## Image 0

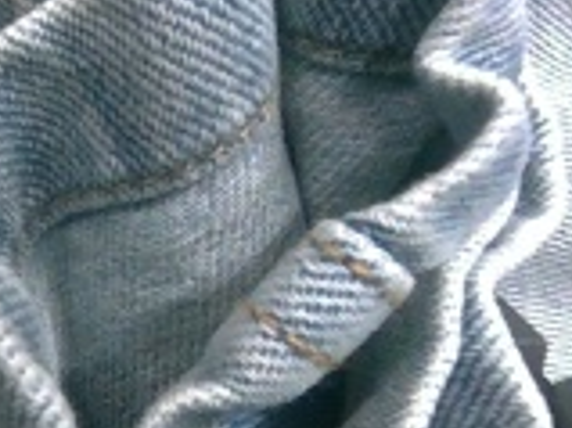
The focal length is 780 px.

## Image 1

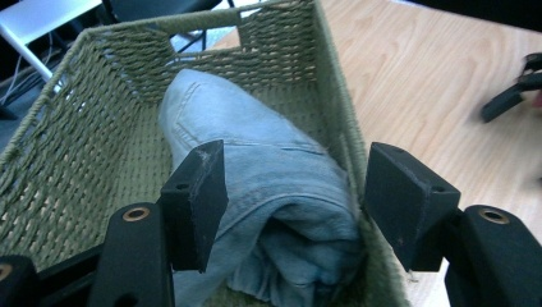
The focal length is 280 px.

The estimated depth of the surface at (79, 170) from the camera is 27 centimeters.
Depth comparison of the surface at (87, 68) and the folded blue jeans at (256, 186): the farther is the surface at (87, 68).
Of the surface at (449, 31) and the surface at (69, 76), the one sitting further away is the surface at (449, 31).
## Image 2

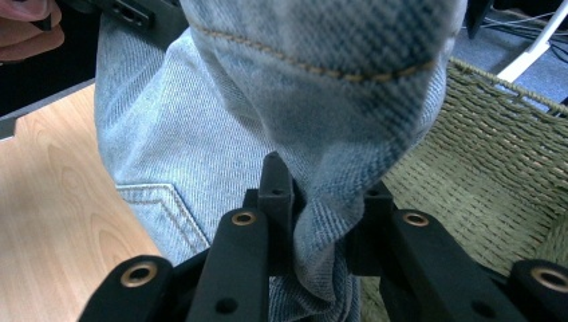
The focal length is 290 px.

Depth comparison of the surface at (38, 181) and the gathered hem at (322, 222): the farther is the surface at (38, 181).
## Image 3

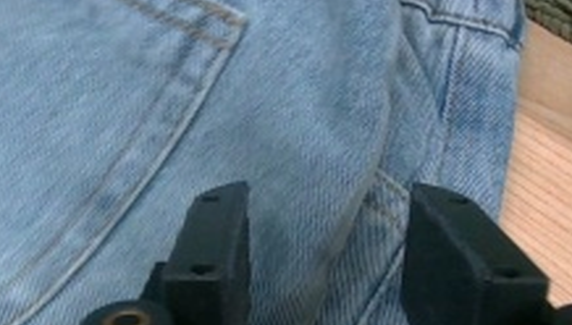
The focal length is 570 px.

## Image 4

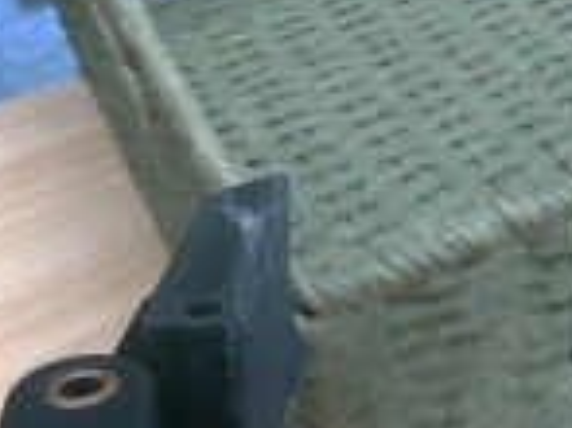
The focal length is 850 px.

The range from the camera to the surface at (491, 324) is 15 centimeters.
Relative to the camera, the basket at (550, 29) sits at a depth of 34 centimeters.
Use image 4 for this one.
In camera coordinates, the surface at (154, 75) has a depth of 16 centimeters.
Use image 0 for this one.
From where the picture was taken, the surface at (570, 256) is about 11 centimeters away.
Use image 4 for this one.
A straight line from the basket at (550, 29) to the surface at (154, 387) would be 31 centimeters long.
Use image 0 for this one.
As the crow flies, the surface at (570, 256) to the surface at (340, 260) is 5 centimeters.
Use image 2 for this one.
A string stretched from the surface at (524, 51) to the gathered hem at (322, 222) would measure 190 centimeters.
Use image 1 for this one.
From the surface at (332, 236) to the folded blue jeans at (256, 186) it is 6 centimeters.
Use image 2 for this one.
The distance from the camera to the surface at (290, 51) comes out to 6 centimeters.
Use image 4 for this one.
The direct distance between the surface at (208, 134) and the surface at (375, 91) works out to 19 centimeters.
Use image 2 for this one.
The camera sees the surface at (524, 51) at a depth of 144 centimeters.
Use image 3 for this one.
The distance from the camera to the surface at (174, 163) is 13 centimeters.
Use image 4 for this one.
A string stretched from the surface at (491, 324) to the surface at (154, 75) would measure 8 centimeters.
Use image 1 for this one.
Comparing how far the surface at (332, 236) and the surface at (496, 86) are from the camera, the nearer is the surface at (332, 236).
